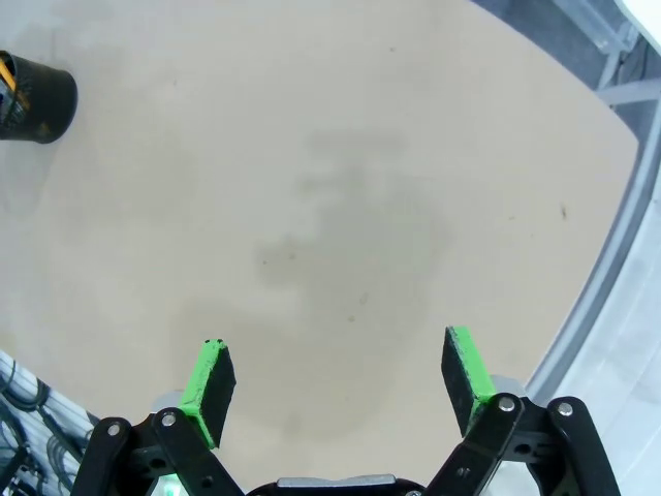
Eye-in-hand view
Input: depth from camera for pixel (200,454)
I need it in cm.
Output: About 8.3 cm
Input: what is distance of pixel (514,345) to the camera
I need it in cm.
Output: About 36.7 cm
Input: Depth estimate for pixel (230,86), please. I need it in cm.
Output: About 30.3 cm
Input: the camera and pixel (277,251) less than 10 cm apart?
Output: No
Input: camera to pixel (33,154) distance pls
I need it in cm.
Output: About 30.1 cm
